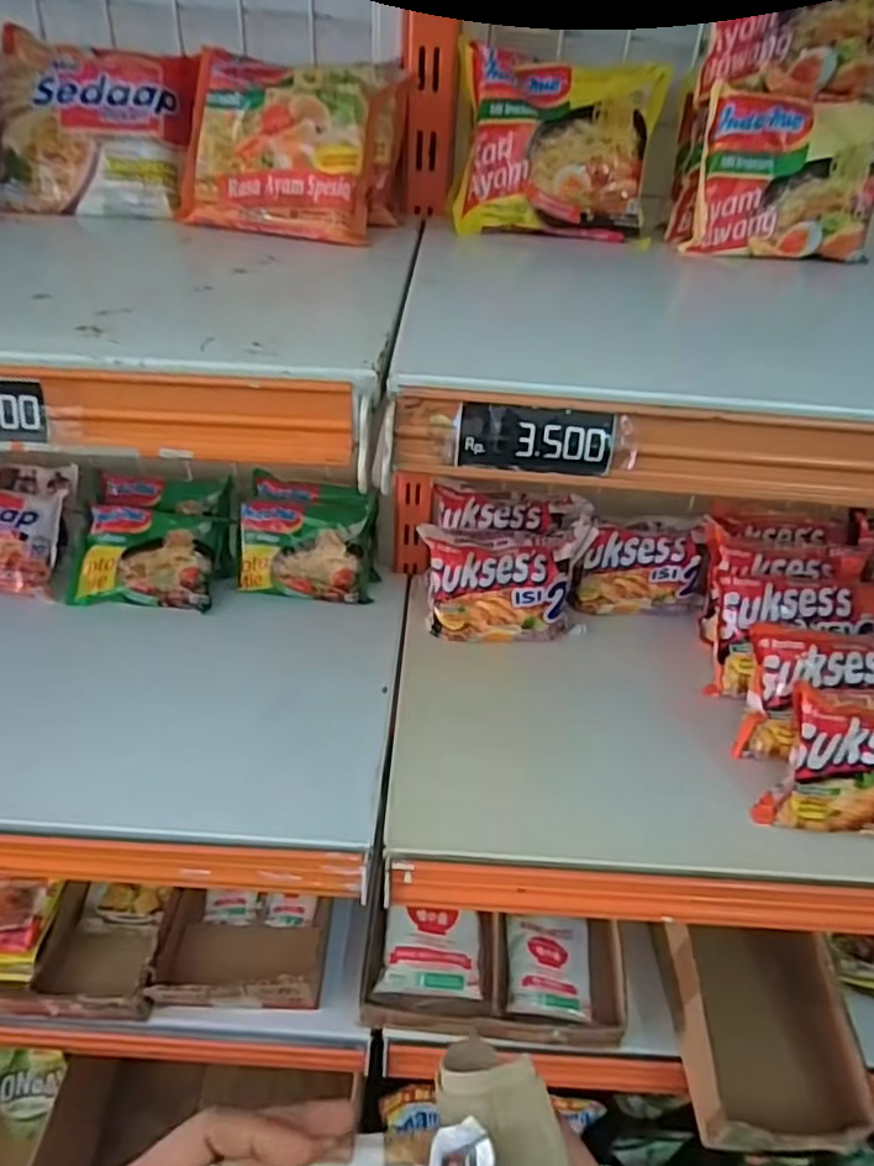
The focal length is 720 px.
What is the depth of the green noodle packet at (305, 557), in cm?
73.6
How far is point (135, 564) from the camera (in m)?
0.714
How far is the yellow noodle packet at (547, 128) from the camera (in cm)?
50.4
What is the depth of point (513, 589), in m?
0.658
